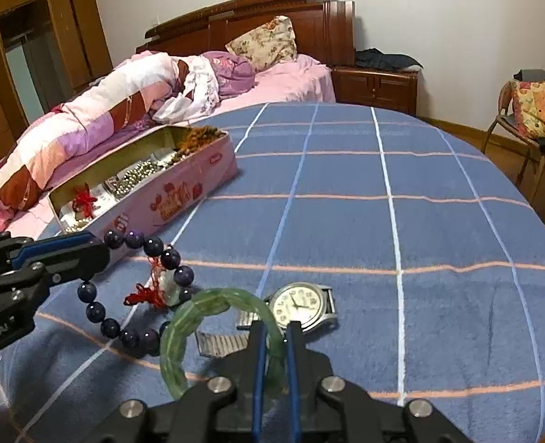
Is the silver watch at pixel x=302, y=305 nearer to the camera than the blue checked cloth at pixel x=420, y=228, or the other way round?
silver watch

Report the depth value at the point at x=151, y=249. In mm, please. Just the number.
174

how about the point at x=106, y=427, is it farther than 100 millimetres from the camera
No

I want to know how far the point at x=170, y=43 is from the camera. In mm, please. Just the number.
2024

